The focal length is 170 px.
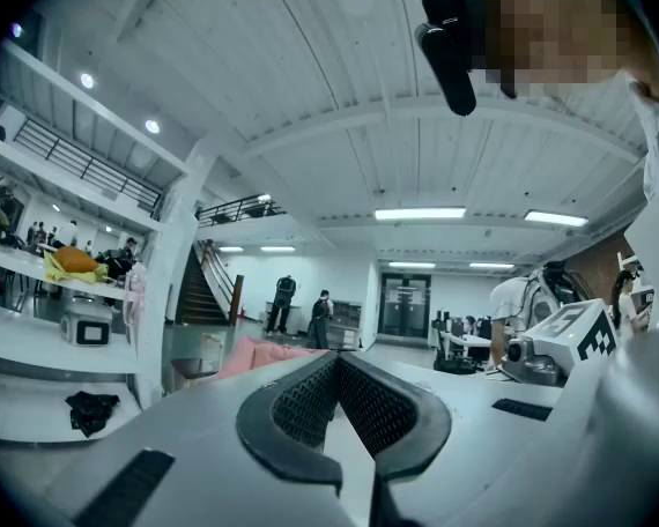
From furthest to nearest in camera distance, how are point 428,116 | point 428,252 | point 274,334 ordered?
1. point 428,252
2. point 274,334
3. point 428,116

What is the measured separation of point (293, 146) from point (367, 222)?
1854 mm

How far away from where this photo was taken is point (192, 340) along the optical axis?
228.1 centimetres

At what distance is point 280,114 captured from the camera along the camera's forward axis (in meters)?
1.431

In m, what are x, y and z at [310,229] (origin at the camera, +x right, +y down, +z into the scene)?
(-0.398, -0.714, 3.585)

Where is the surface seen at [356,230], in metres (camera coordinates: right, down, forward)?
(0.604, -0.739, 3.811)

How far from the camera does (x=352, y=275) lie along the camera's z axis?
4278mm

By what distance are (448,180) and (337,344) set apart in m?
3.640

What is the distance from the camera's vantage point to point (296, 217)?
3.096 meters

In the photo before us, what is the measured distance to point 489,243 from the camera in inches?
122.37

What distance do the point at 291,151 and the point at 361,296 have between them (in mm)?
3278

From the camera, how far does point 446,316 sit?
371.2 centimetres

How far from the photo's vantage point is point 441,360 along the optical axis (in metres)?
2.020

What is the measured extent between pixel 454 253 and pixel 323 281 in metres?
3.620

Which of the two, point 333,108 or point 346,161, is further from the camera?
point 346,161

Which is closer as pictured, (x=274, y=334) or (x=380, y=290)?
(x=274, y=334)

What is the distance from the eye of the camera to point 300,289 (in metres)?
4.636

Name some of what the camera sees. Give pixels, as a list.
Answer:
- staircase (197, 291)
